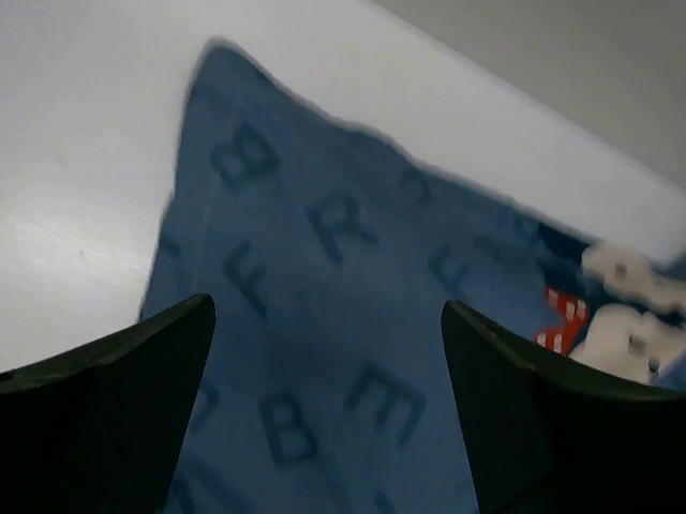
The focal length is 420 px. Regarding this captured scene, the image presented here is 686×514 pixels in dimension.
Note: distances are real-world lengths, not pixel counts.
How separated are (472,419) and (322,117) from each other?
0.34m

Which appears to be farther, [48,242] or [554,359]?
[48,242]

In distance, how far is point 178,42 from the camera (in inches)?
14.56

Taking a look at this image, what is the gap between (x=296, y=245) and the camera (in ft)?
1.16

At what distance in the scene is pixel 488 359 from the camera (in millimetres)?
103

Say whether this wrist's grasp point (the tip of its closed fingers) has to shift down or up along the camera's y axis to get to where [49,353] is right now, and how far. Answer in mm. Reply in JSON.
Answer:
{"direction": "down", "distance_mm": 58}

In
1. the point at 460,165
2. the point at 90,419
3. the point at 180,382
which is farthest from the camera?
the point at 460,165

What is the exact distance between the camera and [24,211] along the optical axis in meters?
0.33

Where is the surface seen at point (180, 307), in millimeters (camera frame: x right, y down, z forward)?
(-50, 14, 130)

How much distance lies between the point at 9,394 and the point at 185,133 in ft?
1.09

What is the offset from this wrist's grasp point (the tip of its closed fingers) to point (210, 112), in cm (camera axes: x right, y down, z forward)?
(-10.8, -14.5, 21.2)

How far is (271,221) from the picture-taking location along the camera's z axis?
1.162 feet

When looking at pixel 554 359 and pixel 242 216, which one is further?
pixel 242 216

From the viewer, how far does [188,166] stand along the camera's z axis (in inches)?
13.98

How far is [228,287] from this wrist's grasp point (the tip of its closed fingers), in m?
0.22

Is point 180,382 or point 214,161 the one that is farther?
point 214,161

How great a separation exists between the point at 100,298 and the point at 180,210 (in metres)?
0.10

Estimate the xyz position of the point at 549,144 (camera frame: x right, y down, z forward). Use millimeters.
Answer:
(253, -143, 512)

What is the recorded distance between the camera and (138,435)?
9.8 cm

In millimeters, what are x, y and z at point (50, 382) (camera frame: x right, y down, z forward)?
(-51, 21, 73)

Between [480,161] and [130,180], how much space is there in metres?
0.36

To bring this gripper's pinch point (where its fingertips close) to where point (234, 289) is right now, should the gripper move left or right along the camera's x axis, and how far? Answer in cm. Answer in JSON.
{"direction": "left", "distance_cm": 8.4}

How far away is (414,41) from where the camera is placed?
450 mm

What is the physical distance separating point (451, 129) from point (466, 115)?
0.03m

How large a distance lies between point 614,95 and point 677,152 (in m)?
0.15

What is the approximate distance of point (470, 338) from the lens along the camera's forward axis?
11.7cm

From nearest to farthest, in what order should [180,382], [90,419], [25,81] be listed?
[90,419], [180,382], [25,81]
